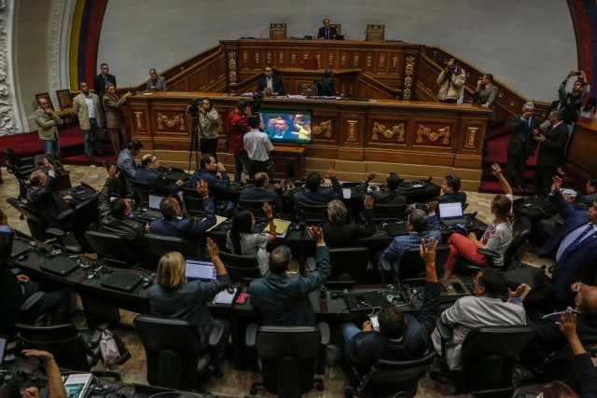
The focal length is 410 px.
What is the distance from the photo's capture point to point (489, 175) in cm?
713

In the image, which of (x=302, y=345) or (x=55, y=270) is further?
(x=55, y=270)

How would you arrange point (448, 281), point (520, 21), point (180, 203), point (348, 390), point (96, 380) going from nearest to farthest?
point (96, 380), point (348, 390), point (448, 281), point (180, 203), point (520, 21)

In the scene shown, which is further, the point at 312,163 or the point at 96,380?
the point at 312,163

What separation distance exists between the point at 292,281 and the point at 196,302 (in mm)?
648

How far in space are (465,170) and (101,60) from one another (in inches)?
357

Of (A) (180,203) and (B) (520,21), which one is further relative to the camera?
(B) (520,21)

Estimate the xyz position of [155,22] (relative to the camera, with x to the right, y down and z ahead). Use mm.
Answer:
(-3717, -4577, 10719)

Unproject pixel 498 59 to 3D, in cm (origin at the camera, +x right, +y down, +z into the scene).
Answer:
(471, -329, 972)

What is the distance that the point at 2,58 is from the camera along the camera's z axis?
334 inches

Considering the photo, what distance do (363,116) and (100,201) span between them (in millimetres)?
4320

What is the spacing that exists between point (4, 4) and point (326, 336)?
30.8 feet

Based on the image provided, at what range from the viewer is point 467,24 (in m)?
10.1

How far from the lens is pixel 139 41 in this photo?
1070cm

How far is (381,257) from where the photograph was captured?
12.3 ft

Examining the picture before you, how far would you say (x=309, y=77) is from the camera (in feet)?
31.6

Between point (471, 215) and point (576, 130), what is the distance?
373 cm

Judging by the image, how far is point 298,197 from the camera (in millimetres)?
4637

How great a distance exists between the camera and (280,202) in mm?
4727

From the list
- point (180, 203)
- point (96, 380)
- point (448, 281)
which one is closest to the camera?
point (96, 380)

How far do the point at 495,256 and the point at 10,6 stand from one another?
32.2 feet

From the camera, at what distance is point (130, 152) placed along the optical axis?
5.35 metres

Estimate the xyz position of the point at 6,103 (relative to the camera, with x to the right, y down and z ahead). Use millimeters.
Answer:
(-6166, -2013, 8734)
